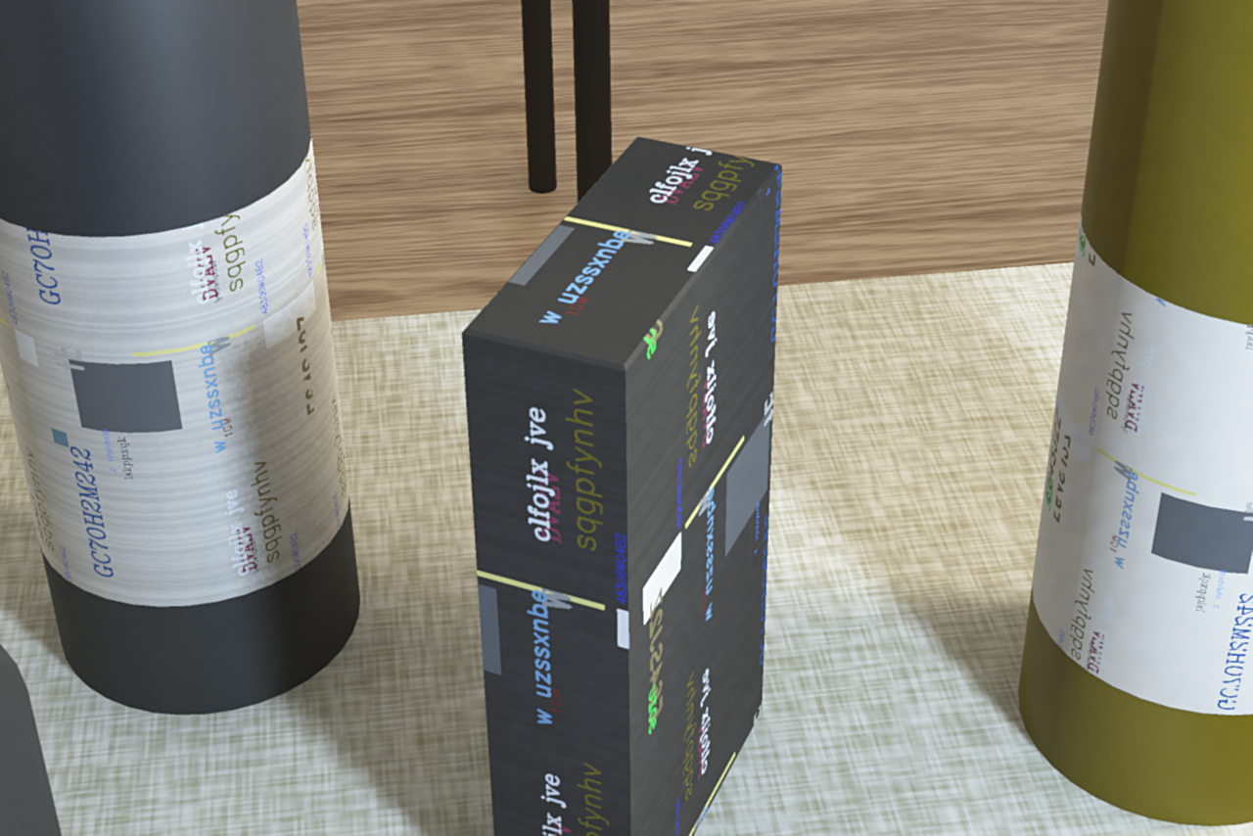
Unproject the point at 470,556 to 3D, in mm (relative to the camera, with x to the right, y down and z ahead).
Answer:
(-48, 42, 654)

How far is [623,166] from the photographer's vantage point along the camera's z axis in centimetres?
49.4

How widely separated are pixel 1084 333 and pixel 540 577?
14.6cm

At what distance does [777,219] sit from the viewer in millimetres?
502

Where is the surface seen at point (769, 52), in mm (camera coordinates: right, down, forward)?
(157, -400, 2332)

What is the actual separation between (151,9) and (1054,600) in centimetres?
27.0

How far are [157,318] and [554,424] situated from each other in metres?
0.131

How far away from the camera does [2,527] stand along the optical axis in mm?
668

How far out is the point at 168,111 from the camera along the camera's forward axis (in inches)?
19.42

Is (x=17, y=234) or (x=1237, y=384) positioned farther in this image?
(x=17, y=234)

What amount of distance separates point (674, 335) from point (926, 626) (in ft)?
0.679

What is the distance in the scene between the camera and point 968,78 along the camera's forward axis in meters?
2.276

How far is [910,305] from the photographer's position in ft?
2.519

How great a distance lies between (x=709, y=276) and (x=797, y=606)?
19.4 centimetres

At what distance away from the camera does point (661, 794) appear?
520 mm

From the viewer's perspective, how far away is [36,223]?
0.509 m

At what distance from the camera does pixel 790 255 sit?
6.505ft

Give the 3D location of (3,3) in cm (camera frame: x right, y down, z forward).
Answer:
(-13.9, -9.2, 47.5)

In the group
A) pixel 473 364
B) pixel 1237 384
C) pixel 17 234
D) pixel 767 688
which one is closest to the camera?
pixel 473 364

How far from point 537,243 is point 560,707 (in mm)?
1534

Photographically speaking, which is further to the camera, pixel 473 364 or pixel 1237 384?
pixel 1237 384

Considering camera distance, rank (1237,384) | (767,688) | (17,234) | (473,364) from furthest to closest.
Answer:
(767,688) → (17,234) → (1237,384) → (473,364)

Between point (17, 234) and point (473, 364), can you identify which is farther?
point (17, 234)
